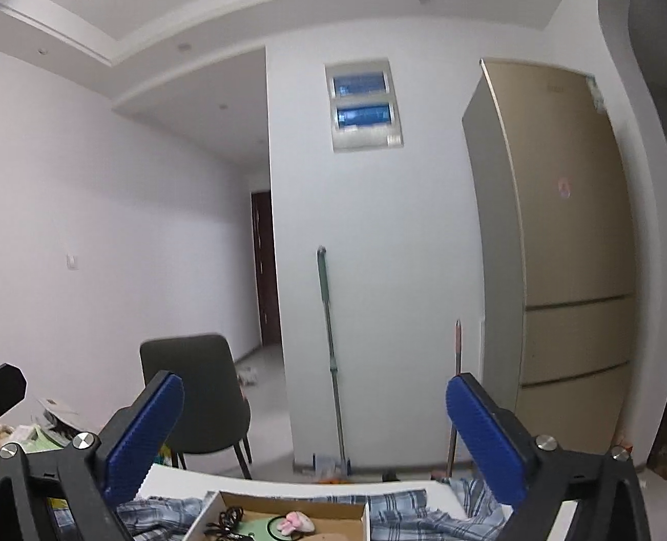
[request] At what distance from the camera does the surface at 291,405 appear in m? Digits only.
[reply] 1.5
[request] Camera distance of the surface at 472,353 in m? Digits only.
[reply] 1.3
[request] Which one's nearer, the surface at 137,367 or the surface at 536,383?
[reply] surface at 536,383
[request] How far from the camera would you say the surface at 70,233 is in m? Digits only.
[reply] 1.4
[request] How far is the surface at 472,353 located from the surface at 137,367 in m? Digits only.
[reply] 2.2
